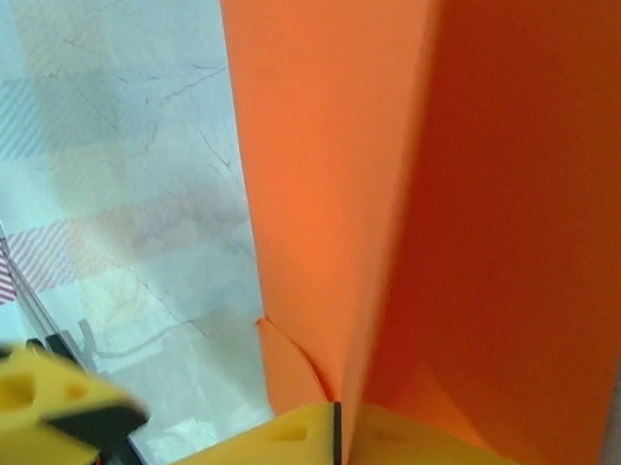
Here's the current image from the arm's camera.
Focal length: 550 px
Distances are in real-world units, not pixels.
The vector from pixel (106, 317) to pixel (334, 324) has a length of 22.7 cm.
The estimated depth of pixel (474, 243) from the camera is 8.3 cm.
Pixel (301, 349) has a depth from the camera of 13.8 cm.
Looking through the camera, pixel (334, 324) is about 12.3 cm away.
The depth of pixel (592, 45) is 6.2 cm.
